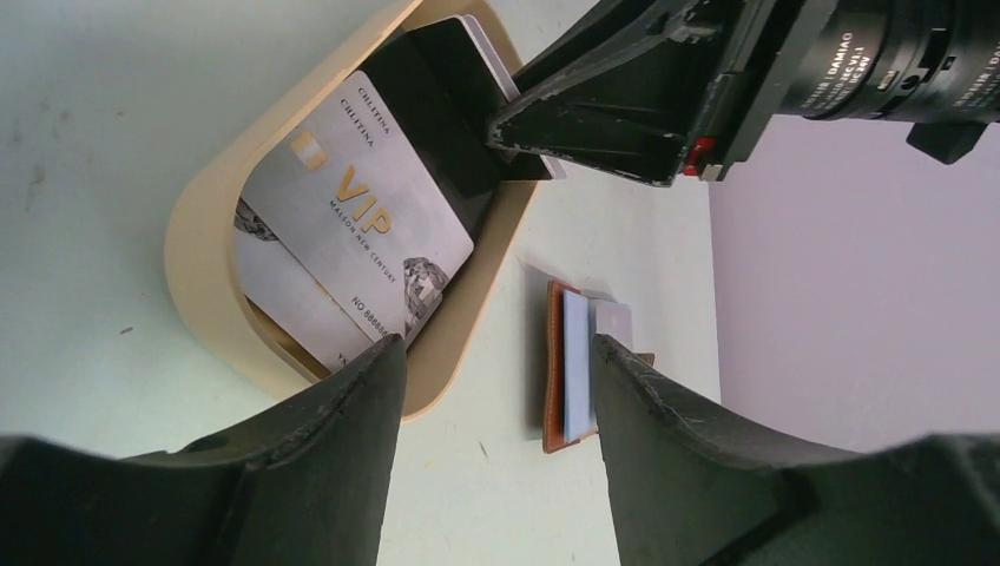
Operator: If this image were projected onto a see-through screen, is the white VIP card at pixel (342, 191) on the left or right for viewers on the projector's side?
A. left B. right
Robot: A
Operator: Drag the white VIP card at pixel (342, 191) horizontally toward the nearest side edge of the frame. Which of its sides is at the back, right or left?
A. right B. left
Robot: A
